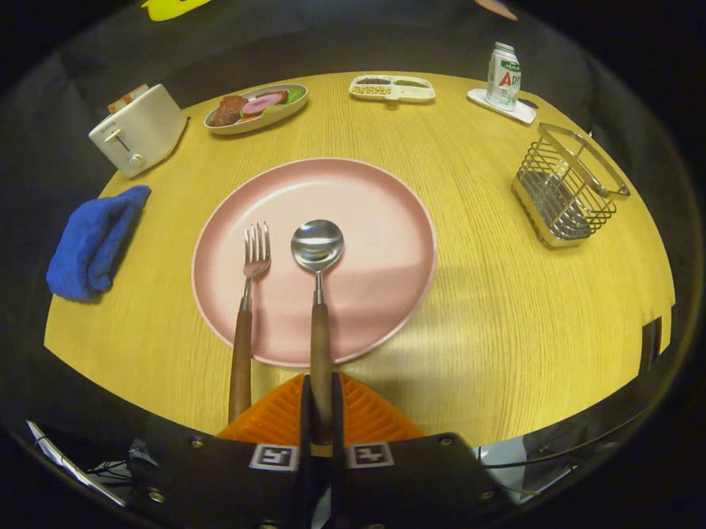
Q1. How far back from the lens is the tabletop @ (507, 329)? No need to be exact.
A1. Depth: 170 millimeters.

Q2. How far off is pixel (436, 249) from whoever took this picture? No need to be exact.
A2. Approximately 188 millimeters.

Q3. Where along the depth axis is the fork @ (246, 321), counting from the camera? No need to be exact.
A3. I'd estimate 159 millimeters.

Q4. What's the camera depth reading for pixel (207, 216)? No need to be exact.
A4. Approximately 258 millimeters.

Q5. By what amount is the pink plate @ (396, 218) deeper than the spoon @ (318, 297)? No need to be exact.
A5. Something like 51 millimeters.

